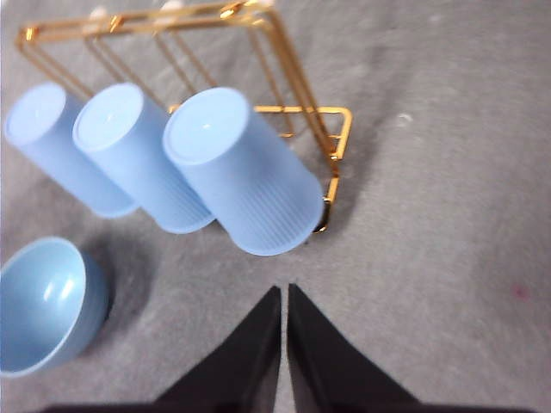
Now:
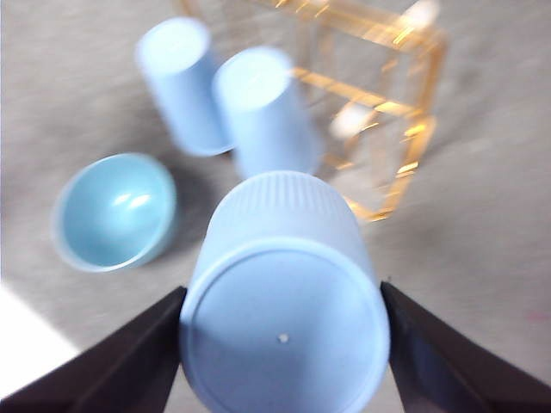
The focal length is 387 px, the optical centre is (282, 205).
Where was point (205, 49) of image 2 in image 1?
[64, 105]
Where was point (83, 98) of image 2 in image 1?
[16, 199]
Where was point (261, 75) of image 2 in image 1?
[116, 110]
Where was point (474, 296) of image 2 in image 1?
[444, 283]
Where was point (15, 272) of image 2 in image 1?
out of view
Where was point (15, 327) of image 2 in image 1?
out of view
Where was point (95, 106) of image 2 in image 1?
[28, 203]
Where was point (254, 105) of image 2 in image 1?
[111, 142]
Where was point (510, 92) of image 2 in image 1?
[422, 56]
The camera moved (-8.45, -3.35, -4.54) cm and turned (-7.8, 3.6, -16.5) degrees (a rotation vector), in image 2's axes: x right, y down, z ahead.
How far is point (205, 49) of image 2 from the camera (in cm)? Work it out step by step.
In image 1: (64, 105)
Lens distortion: small
Without the rotation = (64, 105) rotated by (7.8, -3.6, 16.5) degrees = (67, -27)
Disparity in x = 67 - 205 = -138 px
Pixels from centre = 67 - 282 = -215 px
Depth = (focal length × move right - pixels from centre × move ahead) / disparity = (387 × (-8.45) - (-215) × (-4.54)) / (-138) = (-3270.15 - 976.1) / (-138) = -4246.25 / (-138) = 30.8 cm
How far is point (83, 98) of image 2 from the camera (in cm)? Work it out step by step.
In image 1: (16, 199)
Lens distortion: small
Without the rotation = (16, 199) rotated by (7.8, -3.6, 16.5) degrees = (-7, 60)
Disparity in x = -7 - 83 = -90 px
Pixels from centre = -7 - 282 = -289 px
Depth = (focal length × move right - pixels from centre × move ahead) / disparity = (387 × (-8.45) - (-289) × (-4.54)) / (-90) = (-3270.15 - 1312.06) / (-90) = -4582.21 / (-90) = 50.9 cm
